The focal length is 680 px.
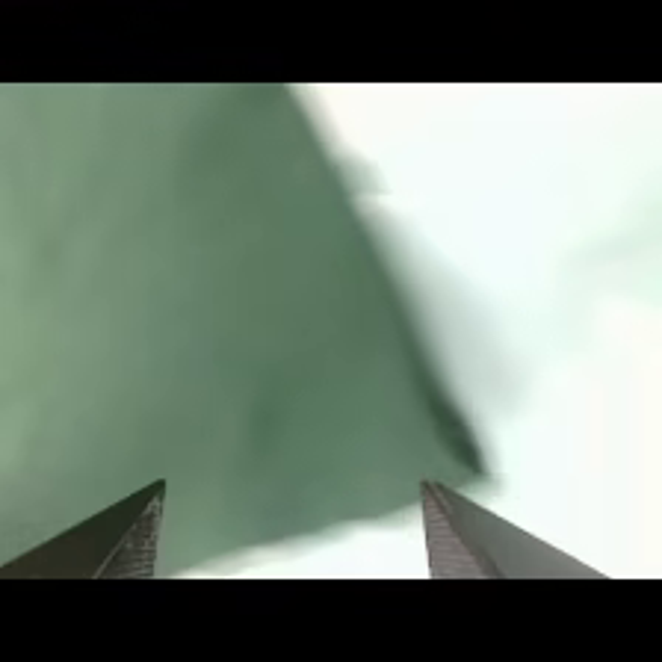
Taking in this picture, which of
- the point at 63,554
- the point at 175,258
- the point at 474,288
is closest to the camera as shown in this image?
the point at 63,554

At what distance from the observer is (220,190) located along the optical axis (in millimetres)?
260

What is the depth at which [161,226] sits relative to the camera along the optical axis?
0.286m

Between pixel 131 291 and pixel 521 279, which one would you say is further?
pixel 131 291

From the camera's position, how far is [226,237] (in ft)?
0.868

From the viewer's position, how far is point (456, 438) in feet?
0.730

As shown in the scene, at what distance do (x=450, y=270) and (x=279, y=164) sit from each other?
0.245 feet

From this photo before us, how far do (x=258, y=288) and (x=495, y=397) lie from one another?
0.099 meters

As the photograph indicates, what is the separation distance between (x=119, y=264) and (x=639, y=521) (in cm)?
22.5

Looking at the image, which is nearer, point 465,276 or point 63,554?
point 63,554

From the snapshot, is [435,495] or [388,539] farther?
[388,539]

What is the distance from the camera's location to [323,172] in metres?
0.225

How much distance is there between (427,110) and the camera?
195mm

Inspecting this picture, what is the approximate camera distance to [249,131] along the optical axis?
241 mm

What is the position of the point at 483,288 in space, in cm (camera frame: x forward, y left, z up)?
(19.8, -5.7, 2.3)

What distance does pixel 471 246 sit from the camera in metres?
0.197

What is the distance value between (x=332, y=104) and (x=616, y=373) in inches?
4.64

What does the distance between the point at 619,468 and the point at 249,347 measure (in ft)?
0.451

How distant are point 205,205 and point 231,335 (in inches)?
2.06

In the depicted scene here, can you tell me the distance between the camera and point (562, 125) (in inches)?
6.76

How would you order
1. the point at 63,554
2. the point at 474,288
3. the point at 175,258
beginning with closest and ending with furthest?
1. the point at 63,554
2. the point at 474,288
3. the point at 175,258

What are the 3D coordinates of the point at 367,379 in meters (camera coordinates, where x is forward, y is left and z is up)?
(0.238, -0.028, -0.004)

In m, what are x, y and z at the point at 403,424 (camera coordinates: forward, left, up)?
(0.235, -0.040, -0.020)
